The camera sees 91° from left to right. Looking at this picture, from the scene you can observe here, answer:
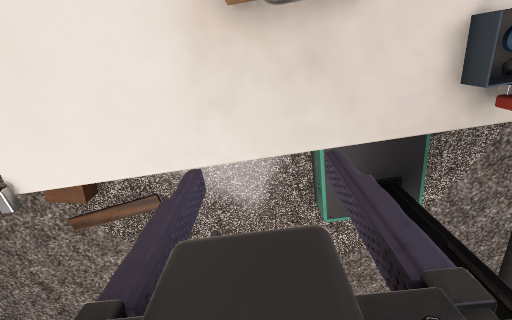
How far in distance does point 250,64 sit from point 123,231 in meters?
1.320

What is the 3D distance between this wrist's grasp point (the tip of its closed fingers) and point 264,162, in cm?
103.2

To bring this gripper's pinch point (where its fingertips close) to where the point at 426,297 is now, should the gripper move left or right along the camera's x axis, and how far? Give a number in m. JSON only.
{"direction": "right", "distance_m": 0.032}

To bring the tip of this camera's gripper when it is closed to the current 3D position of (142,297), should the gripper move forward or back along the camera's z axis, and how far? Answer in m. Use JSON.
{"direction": "back", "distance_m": 0.087}

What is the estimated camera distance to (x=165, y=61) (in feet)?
1.170

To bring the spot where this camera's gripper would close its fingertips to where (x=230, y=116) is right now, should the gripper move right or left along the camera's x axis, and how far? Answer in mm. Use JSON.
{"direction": "left", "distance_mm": 44}

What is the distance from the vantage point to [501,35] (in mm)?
346

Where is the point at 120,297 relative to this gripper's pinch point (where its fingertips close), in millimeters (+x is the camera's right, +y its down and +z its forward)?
(-47, 35, -89)

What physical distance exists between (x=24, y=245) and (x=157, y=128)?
157.1cm

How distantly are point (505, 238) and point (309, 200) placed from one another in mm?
1142

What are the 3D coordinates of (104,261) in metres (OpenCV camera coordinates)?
(-0.859, 0.576, 1.433)

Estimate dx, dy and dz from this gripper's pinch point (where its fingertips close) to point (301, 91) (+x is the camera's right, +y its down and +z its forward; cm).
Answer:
(6.3, -10.9, 20.7)

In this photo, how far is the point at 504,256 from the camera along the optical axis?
1453 millimetres

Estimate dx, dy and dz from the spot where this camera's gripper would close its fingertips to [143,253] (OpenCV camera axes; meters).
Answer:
(-0.048, 0.028, -0.072)

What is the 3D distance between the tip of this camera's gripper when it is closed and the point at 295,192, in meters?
1.127

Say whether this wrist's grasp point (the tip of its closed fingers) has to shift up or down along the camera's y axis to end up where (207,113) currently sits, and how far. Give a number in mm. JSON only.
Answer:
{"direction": "up", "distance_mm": 79}

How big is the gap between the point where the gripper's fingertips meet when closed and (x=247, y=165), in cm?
103.7

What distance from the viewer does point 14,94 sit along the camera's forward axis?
372mm

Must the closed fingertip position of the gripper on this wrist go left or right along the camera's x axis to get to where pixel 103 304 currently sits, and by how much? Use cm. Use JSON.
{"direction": "left", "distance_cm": 5.0}

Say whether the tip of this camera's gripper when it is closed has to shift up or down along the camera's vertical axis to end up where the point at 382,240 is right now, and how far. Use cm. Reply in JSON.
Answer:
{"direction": "down", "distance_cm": 2.0}
